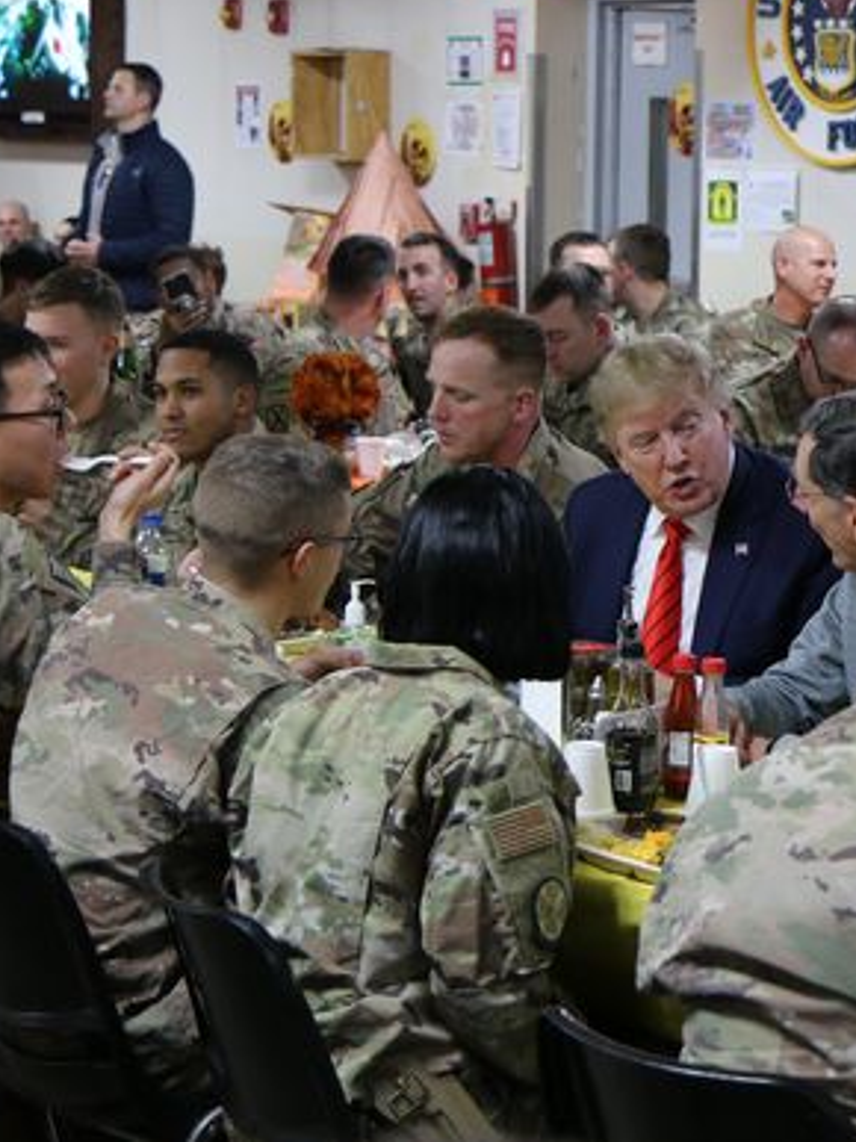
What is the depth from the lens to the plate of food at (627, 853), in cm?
381.6
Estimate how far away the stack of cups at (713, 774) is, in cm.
405.7
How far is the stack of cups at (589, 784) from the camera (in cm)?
397.3
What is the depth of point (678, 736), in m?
4.180
